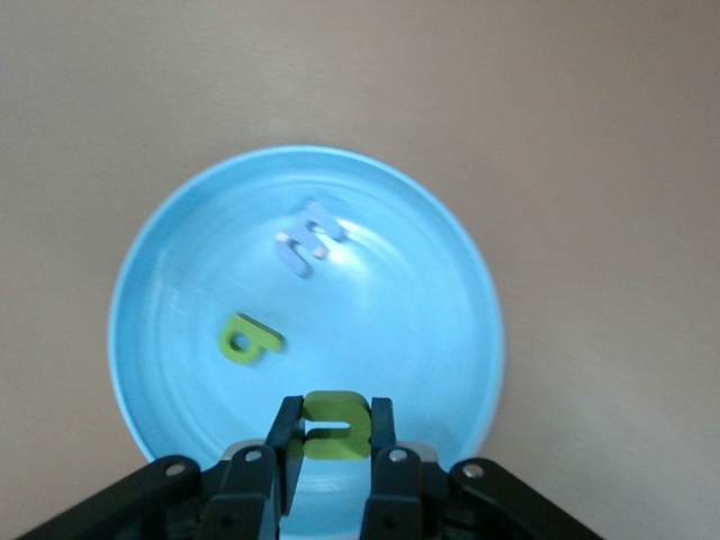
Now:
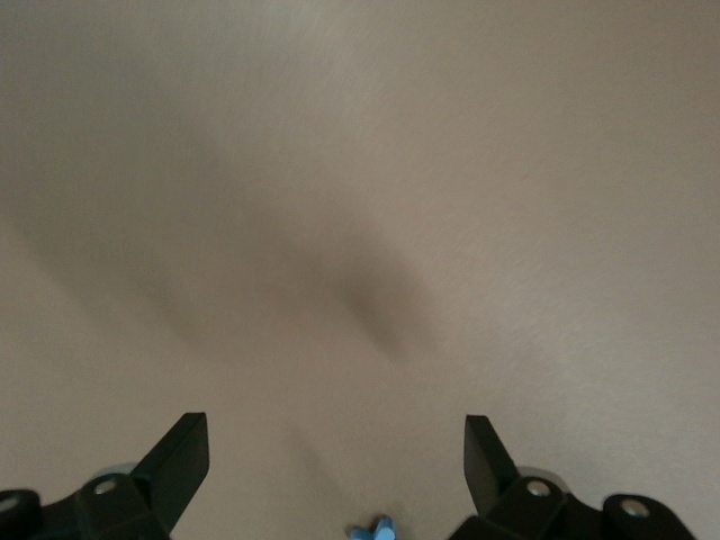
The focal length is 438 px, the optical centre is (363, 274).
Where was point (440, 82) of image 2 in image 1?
out of view
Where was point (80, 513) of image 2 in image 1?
on the gripper
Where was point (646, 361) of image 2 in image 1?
out of view
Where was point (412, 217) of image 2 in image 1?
out of view
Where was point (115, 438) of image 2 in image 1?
out of view
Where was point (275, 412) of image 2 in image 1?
out of view
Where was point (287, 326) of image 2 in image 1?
out of view
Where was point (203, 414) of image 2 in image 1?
on the gripper
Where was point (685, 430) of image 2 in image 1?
out of view
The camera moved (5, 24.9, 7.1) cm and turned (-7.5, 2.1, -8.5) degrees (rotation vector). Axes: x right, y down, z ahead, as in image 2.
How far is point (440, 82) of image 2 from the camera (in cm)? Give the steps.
Same point in image 1: out of view, so can't triangulate
Depth by eye ≈ 19.0 cm
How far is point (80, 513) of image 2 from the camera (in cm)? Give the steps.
Same point in image 1: it moves with the camera, so can't triangulate
Depth by eye ≈ 9.5 cm
